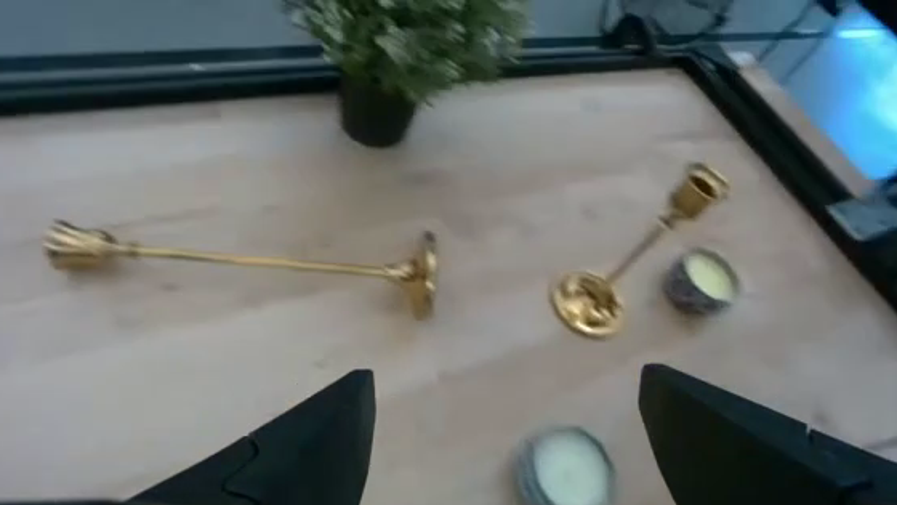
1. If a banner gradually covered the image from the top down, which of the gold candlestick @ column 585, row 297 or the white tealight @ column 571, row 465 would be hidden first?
The gold candlestick.
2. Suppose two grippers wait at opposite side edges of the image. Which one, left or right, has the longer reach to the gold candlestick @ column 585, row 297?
Left.
